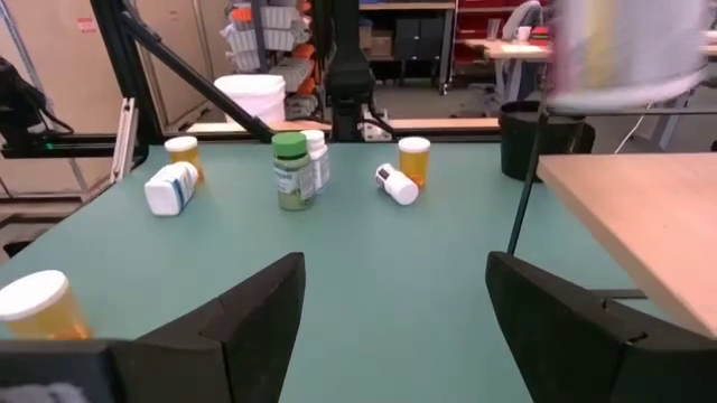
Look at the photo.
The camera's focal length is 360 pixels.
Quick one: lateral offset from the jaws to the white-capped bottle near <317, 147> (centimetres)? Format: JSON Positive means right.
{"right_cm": -7.1}
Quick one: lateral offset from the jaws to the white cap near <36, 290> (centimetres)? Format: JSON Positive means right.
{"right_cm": -25.4}
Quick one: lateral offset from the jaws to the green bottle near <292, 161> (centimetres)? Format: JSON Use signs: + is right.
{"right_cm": -9.6}
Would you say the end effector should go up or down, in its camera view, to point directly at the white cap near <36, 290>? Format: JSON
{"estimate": "down"}
